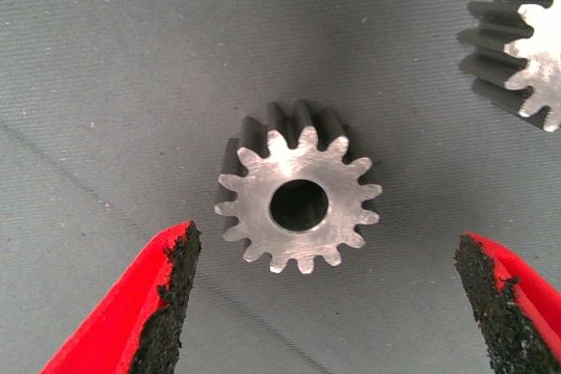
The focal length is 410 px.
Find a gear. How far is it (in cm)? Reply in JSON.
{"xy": [297, 208], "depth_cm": 11.2}
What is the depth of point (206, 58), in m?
0.110
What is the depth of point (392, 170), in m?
0.127
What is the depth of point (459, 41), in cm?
11.3
